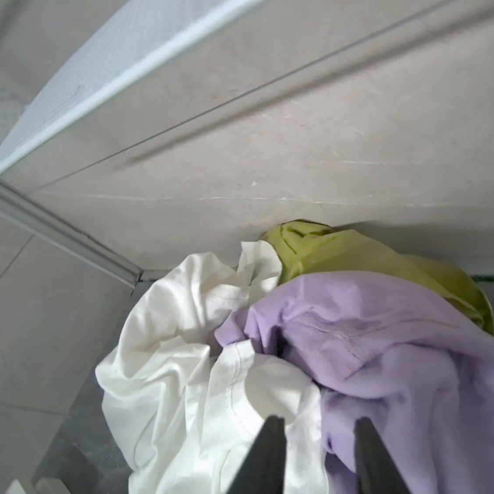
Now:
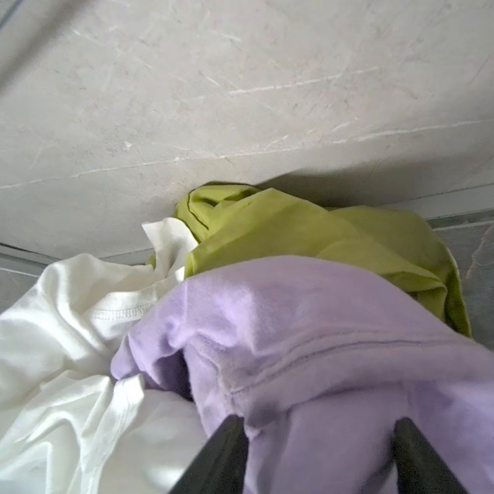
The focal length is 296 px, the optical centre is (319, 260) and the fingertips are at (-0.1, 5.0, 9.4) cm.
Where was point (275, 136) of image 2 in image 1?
[362, 194]
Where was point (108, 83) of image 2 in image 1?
[265, 144]
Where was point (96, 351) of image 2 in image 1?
[199, 326]
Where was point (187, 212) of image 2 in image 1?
[279, 238]
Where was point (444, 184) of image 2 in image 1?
[483, 249]
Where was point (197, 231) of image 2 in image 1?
[283, 254]
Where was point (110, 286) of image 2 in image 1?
[219, 280]
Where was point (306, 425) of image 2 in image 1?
[402, 354]
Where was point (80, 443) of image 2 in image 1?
[184, 389]
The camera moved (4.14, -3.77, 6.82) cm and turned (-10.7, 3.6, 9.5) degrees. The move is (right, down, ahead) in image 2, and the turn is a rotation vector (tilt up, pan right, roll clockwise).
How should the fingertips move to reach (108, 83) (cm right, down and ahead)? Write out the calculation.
Same point in image 1: (265, 144)
Lens distortion: small
With the camera's turn undone = (265, 144) rotated by (10.7, -3.6, -9.5) degrees = (214, 86)
Parallax in x = 214 − 108 = 106 px
Pixels from centre = 214 − 319 = -105 px
Depth = (focal length × move right − pixels from centre × move ahead) / parallax = (296 × 4.14 − (-105) × 6.82) / 106 = (1225.44 − (-716.1)) / 106 = 1941.54 / 106 = 18.3 cm
Right of the camera ≈ -13.0 cm
Down from the camera ≈ -10.2 cm
Offset = (right, down, depth) − fingertips = (-13.0, -10.2, 18.3) − (-0.1, 5.0, 9.4) = (-12.9, -15.2, 8.9) cm
Between the fingers? no
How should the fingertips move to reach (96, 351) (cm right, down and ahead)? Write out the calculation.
Same point in image 1: (199, 326)
Lens distortion: small
With the camera's turn undone = (199, 326) rotated by (10.7, -3.6, -9.5) degrees = (189, 291)
Parallax in x = 189 − 96 = 93 px
Pixels from centre = 189 − 319 = -130 px
Depth = (focal length × move right − pixels from centre × move ahead) / parallax = (296 × 4.14 − (-130) × 6.82) / 93 = (1225.44 − (-886.6)) / 93 = 2112.04 / 93 = 22.7 cm
Right of the camera ≈ -17.1 cm
Down from the camera ≈ 6.5 cm
Offset = (right, down, depth) − fingertips = (-17.1, 6.5, 22.7) − (-0.1, 5.0, 9.4) = (-17.0, 1.5, 13.3) cm
Between the fingers? no
